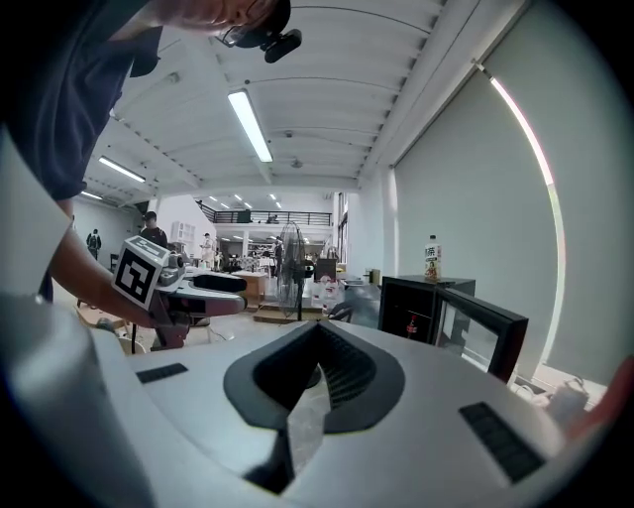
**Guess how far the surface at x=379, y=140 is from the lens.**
around 191 centimetres

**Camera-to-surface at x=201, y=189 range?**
around 304 centimetres

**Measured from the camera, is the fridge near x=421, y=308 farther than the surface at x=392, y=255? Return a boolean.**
false

